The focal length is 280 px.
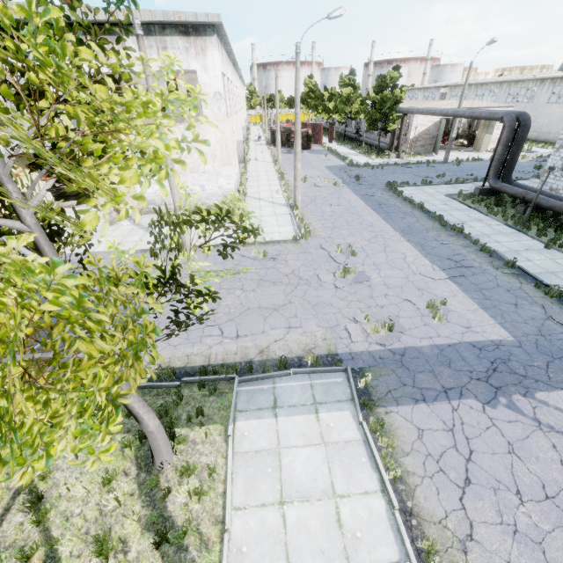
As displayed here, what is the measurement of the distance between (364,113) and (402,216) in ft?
70.4

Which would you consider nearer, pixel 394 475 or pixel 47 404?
pixel 47 404

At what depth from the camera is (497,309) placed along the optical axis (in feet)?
32.7

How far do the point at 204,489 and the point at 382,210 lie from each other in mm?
18045

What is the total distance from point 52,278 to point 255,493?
5.51 metres

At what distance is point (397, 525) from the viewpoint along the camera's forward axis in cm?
504

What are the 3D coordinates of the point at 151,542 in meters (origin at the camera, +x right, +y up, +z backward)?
(-2.28, -4.58, -4.95)

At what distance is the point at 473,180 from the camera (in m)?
24.3

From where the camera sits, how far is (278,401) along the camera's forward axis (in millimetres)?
7180

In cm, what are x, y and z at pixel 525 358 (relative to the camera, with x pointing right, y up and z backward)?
(703, -222, -810)

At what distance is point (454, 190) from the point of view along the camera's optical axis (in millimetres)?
22375

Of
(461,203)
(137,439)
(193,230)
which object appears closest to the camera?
(137,439)

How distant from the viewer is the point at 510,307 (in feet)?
32.9

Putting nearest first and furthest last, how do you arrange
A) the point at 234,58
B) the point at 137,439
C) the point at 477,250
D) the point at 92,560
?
the point at 92,560
the point at 137,439
the point at 477,250
the point at 234,58

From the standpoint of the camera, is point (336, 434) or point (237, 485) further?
point (336, 434)

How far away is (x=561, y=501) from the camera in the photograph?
5.26 metres

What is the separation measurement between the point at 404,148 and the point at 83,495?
142 ft

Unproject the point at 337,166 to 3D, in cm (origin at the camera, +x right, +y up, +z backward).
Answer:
(624, 1282, -3144)

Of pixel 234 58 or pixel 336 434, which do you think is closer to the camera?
pixel 336 434

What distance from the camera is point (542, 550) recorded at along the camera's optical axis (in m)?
4.71

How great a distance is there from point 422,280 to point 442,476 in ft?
25.2

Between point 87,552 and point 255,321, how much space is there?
21.0 feet

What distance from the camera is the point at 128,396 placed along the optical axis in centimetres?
486
